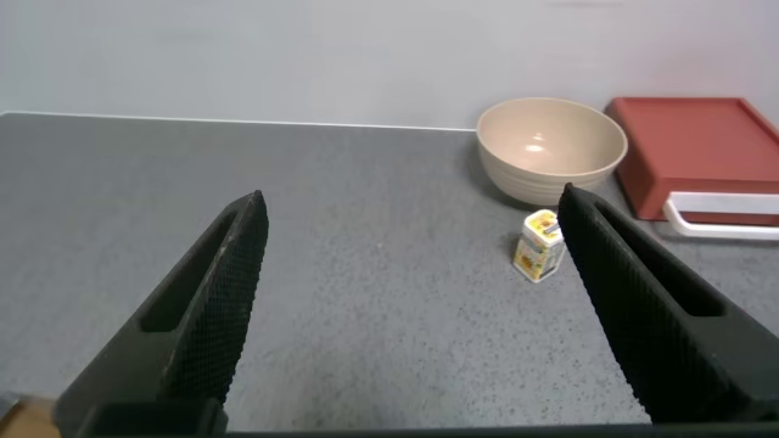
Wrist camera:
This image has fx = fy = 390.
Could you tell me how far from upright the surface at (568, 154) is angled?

approx. 46°

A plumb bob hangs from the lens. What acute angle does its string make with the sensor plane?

approx. 44°

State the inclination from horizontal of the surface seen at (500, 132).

approx. 58°

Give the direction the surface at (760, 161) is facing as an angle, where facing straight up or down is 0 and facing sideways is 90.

approx. 1°

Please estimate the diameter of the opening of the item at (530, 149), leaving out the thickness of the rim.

approx. 0.187 metres

